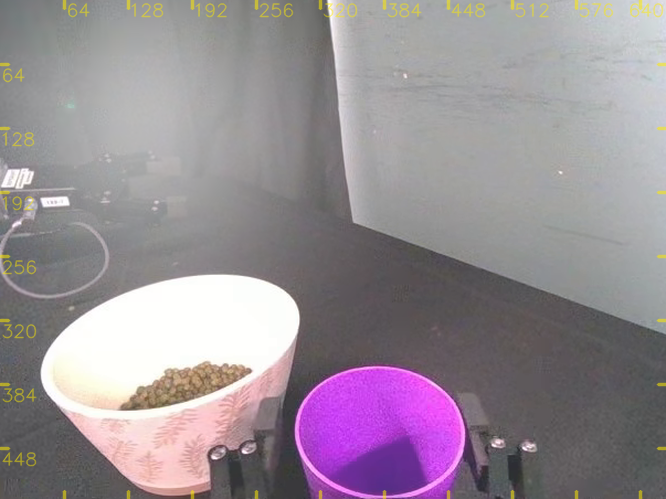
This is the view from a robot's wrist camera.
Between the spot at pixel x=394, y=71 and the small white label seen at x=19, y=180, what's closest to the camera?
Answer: The small white label seen at x=19, y=180.
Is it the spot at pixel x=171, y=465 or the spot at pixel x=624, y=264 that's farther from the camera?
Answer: The spot at pixel x=624, y=264.
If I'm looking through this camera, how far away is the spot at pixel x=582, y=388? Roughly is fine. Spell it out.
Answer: Thirty centimetres.
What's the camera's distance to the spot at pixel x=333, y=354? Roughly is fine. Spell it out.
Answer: Thirty-five centimetres.
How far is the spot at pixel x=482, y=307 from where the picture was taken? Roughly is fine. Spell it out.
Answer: Thirty-nine centimetres.
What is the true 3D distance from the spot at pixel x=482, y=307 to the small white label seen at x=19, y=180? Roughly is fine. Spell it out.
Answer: Forty-three centimetres.
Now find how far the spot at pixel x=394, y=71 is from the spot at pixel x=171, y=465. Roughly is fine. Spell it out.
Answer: Eighty-one centimetres.
